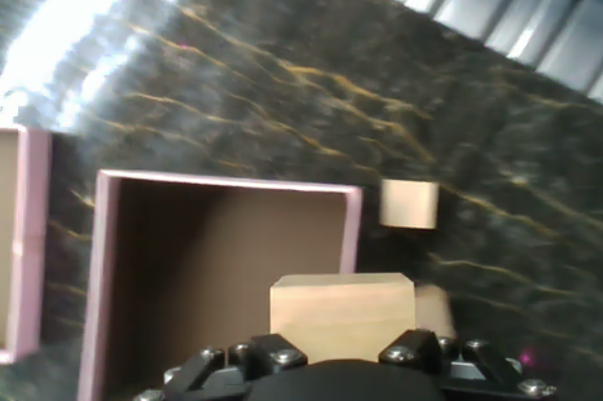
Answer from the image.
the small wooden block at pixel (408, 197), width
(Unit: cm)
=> 3.6 cm
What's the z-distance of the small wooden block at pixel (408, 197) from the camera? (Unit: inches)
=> 14.7 in
